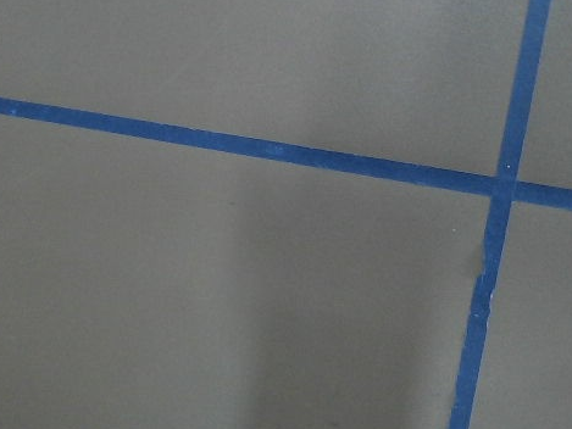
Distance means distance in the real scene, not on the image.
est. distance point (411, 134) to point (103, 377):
22.6 cm
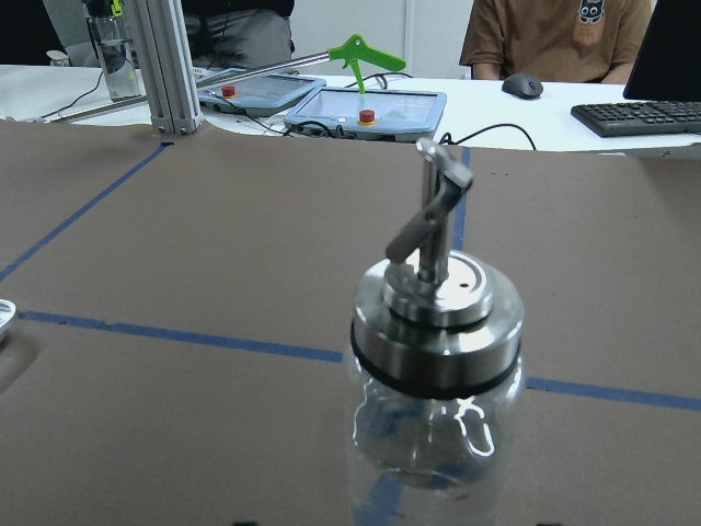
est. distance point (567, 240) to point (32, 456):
45.4 cm
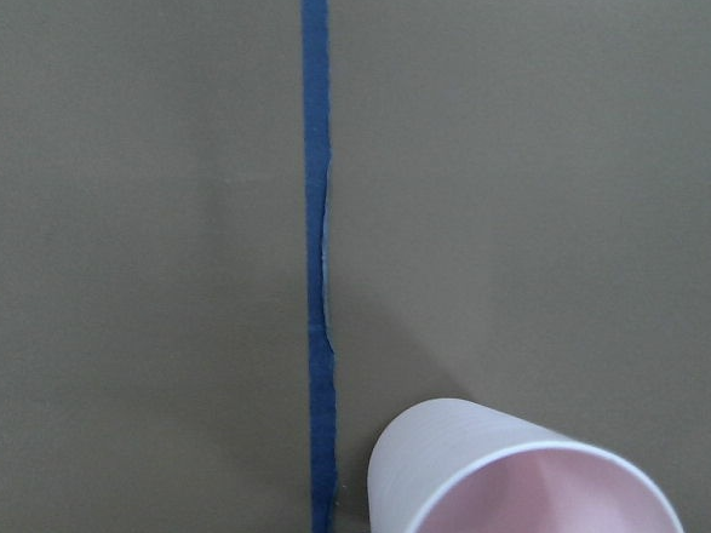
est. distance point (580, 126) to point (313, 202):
10.7 cm
